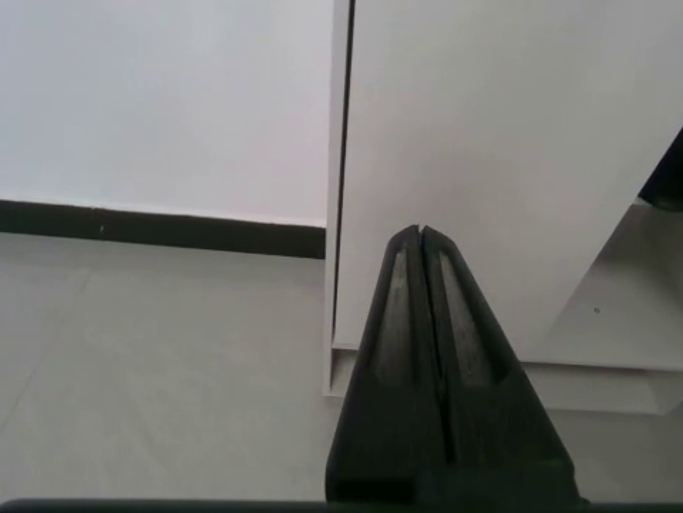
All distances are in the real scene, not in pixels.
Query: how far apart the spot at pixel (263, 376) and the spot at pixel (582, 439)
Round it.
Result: around 50 centimetres
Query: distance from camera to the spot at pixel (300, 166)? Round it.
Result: around 73 centimetres
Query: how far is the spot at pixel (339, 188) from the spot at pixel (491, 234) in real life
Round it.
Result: around 15 centimetres
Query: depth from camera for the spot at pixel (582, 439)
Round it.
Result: around 67 centimetres
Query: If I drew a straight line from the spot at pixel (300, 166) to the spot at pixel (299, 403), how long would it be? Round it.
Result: around 36 centimetres
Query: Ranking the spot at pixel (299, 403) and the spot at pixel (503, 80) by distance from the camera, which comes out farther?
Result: the spot at pixel (299, 403)
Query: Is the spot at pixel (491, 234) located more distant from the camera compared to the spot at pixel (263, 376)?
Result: no
